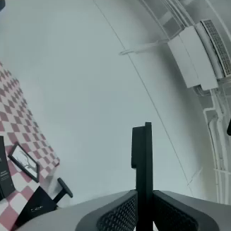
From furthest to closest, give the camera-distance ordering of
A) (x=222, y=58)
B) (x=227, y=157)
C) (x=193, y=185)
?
(x=193, y=185) → (x=227, y=157) → (x=222, y=58)

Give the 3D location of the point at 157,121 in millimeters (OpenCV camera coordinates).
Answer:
(590, 79, 1449)

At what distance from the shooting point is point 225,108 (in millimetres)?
1182

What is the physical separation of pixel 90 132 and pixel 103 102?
37.4 cm

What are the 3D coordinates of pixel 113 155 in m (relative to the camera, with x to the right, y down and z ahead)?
(-0.037, 0.455, 1.198)

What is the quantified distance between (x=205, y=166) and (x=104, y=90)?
264.7cm

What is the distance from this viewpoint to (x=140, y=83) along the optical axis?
146.8cm

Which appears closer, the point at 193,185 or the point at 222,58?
the point at 222,58

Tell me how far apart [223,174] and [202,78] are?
2.062 meters

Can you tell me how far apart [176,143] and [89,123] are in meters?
1.370

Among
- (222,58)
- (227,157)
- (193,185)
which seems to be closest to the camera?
(222,58)

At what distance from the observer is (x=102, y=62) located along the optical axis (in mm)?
1355

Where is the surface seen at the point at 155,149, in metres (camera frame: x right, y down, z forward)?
(0.546, 0.473, 1.370)

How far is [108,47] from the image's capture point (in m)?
1.411

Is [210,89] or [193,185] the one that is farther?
[193,185]

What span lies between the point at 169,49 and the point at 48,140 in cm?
242.3

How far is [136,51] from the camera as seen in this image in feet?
5.076

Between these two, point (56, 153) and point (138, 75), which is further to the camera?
point (138, 75)

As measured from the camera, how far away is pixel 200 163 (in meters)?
1.652

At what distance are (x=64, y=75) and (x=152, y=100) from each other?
3.753ft

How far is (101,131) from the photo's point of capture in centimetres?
121.1

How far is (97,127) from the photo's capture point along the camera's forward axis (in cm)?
120.7

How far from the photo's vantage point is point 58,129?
109.7cm
